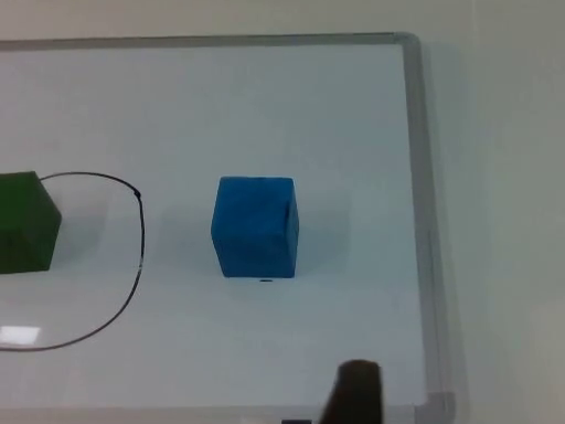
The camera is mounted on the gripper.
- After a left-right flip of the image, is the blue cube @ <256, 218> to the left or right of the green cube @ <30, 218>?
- Left.
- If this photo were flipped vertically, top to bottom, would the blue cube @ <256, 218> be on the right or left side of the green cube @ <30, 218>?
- Right.
